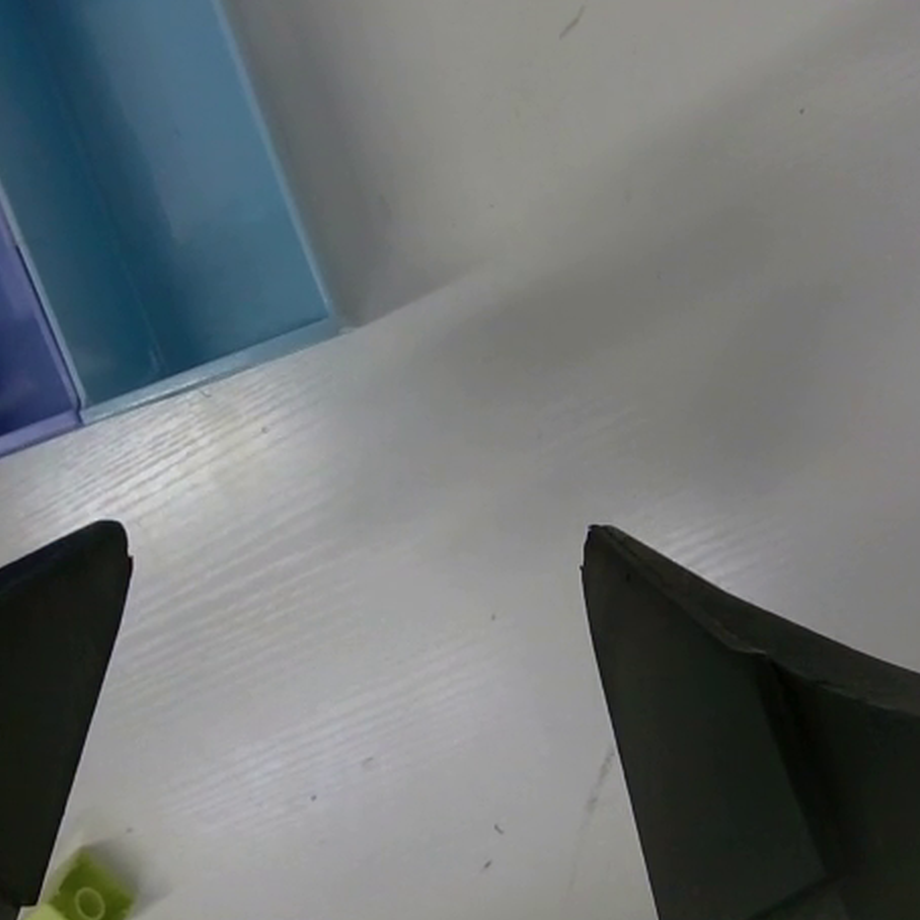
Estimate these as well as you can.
To put the light blue bin at <120, 187> at the image centre by turning the camera, should the camera turn right or left?
left
Is the right half of the image free of the part of the light blue bin at <120, 187>?
yes
From the wrist camera's view, which side of the yellow-green brick at <90, 900> faces away from the gripper: left or right?
left
